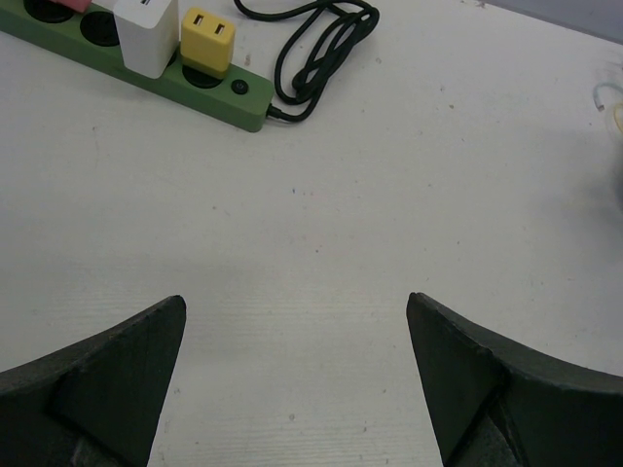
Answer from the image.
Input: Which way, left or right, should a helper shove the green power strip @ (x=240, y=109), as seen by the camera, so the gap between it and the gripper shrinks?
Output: right
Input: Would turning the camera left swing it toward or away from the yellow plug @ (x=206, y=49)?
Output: toward
